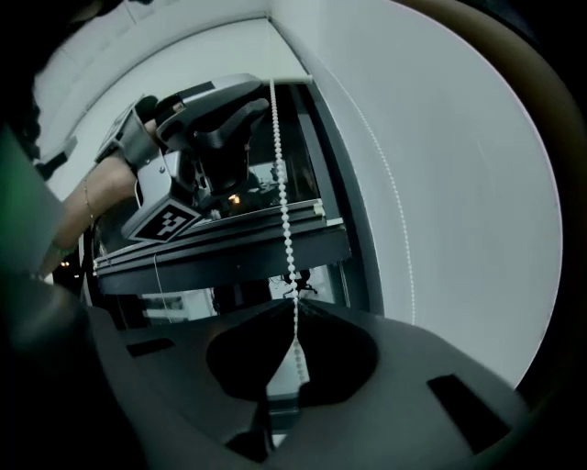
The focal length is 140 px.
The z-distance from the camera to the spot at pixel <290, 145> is 28.6 centimeters.
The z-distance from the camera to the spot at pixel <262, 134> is 29.0 centimeters.
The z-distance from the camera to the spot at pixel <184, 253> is 24.9 centimeters.
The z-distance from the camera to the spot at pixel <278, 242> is 27.0 centimeters.
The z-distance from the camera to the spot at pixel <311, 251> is 27.6 centimeters.
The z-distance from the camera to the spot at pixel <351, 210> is 24.2 centimeters.
